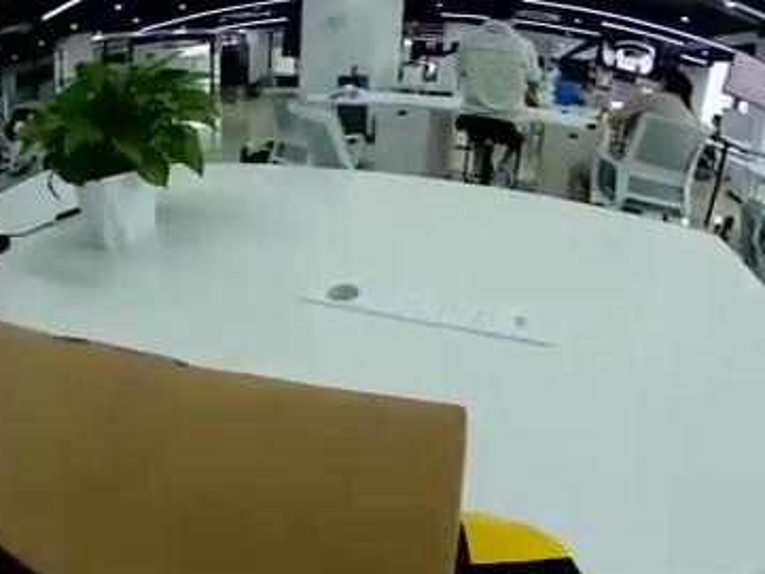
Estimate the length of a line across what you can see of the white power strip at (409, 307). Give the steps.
True span ≈ 26.5 cm
Edge pixels: (320, 292), (541, 330)
Apparent span = √((541 - 320)² + (330 - 292)²) = 224 px
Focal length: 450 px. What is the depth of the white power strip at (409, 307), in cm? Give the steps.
Distance from the camera = focal length × true span / apparent span = 450 × 26.5 / 224 = 53.2 cm
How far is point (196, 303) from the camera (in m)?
0.490
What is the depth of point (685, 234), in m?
0.882
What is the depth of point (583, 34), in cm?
489.2
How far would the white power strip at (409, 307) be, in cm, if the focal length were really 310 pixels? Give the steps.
Distance from the camera = focal length × true span / apparent span = 310 × 26.5 / 224 = 36.7 cm
